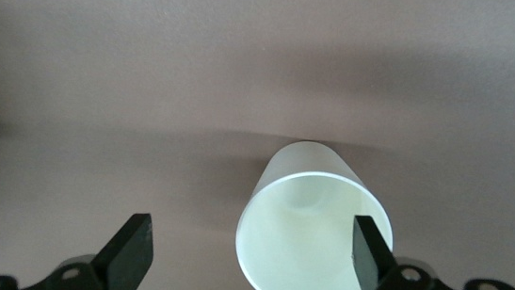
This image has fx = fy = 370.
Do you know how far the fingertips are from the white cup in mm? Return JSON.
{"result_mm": 59}

